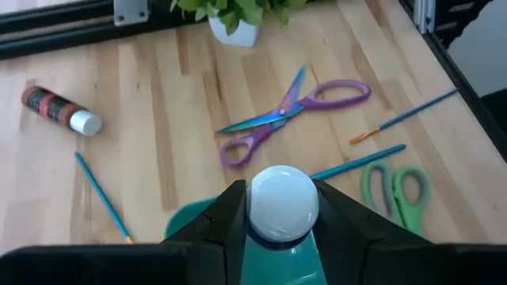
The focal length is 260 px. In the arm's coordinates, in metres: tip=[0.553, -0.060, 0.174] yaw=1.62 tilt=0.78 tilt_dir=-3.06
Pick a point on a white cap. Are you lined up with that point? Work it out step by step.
White cap: at (282, 200)
Where the gripper would land, going straight down: (279, 189)
Gap right in the picture ≈ 0.000 m
Gap up in the picture ≈ -0.009 m
Picture right, in the arm's axes = (cos(yaw), sin(yaw)) = (cos(1.62), sin(1.62)) = (-0.049, 0.999)
Picture up, in the arm's axes = (-sin(yaw), cos(yaw)) = (-0.999, -0.049)
Move = gap right · picture right + gap up · picture up = 0.000 · (-0.049, 0.999) + (-0.009) · (-0.999, -0.049) = (0.009, 0.000) m
Goal = tip + move = (0.553, -0.060) + (0.009, 0.000) = (0.562, -0.060) m
Distance to move = √(0.009² + 0.000²) = 0.009 m
Lined up (within 0.02 m)? 0.009 < 0.02, so yes
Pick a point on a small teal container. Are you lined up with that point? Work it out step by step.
Small teal container: at (289, 267)
Where the gripper would land, going straight down: (279, 189)
Gap right in the picture ≈ 0.018 m
Gap up in the picture ≈ -0.034 m
Picture right, in the arm's axes = (cos(yaw), sin(yaw)) = (cos(1.62), sin(1.62)) = (-0.049, 0.999)
Picture up, in the arm's axes = (-sin(yaw), cos(yaw)) = (-0.999, -0.049)
Move = gap right · picture right + gap up · picture up = 0.018 · (-0.049, 0.999) + (-0.034) · (-0.999, -0.049) = (0.033, 0.020) m
Goal = tip + move = (0.553, -0.060) + (0.033, 0.020) = (0.586, -0.040) m
Distance to move = √(0.033² + 0.020²) = 0.039 m
Lined up (within 0.02 m)? 0.039 ≥ 0.02, so no
